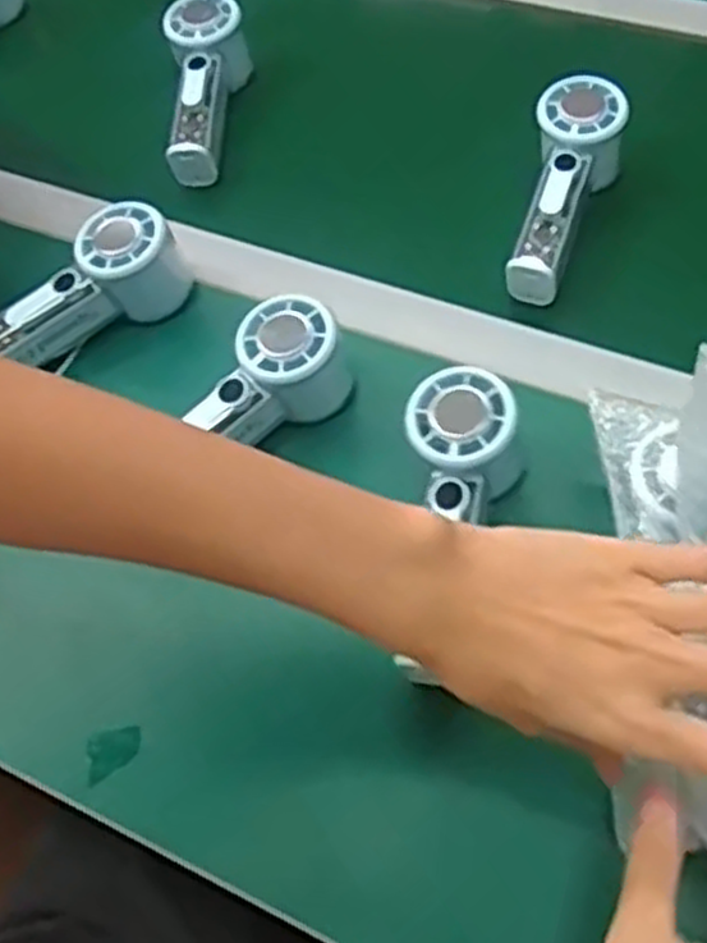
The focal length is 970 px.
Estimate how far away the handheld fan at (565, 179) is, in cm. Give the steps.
Edge pixels: (591, 74), (542, 309)
Physical span ≈ 15.7 cm
Span in the image = √((591 − 542)² + (309 − 74)²) = 240 px
Distance = focal length × physical span ÷ span in the image = 970 × 15.7 ÷ 240 = 63.5 cm
